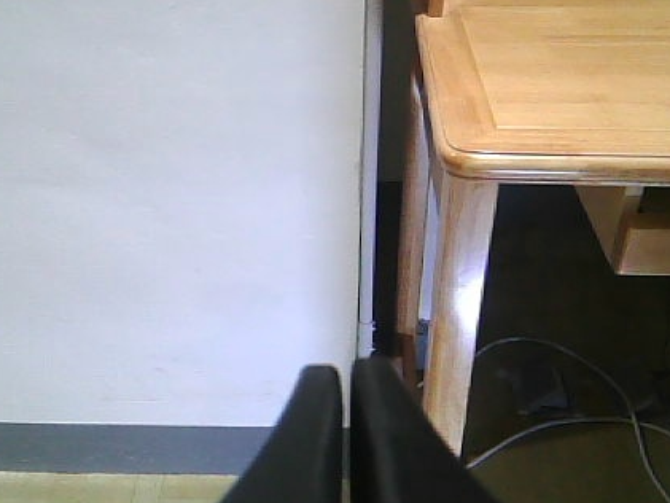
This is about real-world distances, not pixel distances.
### how far away is the point at (659, 15) from the point at (207, 344)
Answer in a sentence.
Taking depth into account, the point at (207, 344) and the point at (659, 15) are 706 millimeters apart.

### How much farther away does the point at (27, 261) sit than the point at (659, 15)? Answer in a sentence.
Along the optical axis, the point at (27, 261) lies beyond the point at (659, 15) by 200 millimeters.

### Camera-to-point at (292, 228) range? Answer in a sentence.
Seen from the camera, the point at (292, 228) lies at a depth of 991 millimeters.

### If I'm looking through this camera, how far away is the point at (188, 241)? Answer in a sentence.
Along the camera's viewing axis, the point at (188, 241) is 1008 millimeters out.

